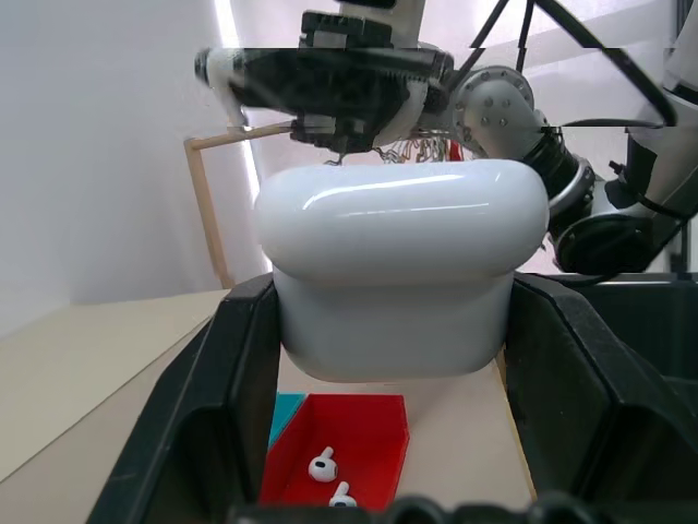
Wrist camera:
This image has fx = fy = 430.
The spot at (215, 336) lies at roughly 7 cm from the camera.
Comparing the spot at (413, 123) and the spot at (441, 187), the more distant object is the spot at (413, 123).
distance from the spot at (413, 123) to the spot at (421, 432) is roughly 21 cm
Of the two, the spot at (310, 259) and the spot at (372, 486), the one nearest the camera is the spot at (310, 259).
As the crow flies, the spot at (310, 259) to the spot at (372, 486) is 22 cm.
